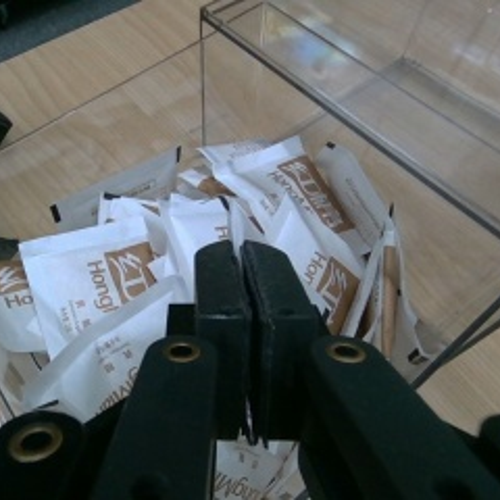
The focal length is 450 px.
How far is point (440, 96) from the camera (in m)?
0.307
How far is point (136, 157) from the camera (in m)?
0.223
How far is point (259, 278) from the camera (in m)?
0.091
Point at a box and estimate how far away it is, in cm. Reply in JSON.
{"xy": [478, 98], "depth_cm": 30.3}
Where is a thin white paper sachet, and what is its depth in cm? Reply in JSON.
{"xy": [88, 269], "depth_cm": 17.3}
